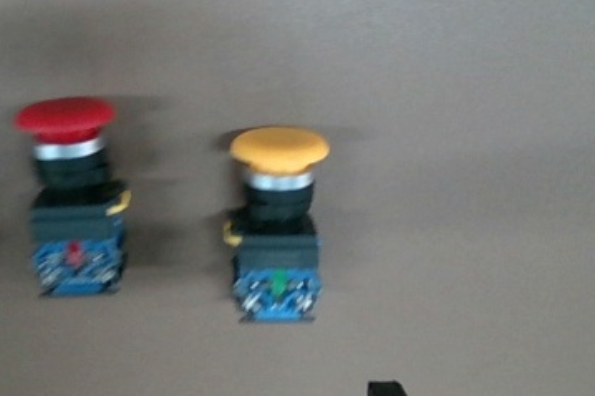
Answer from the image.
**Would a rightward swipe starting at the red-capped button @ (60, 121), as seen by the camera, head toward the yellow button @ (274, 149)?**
yes

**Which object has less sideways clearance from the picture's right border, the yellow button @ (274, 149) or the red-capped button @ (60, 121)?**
the yellow button

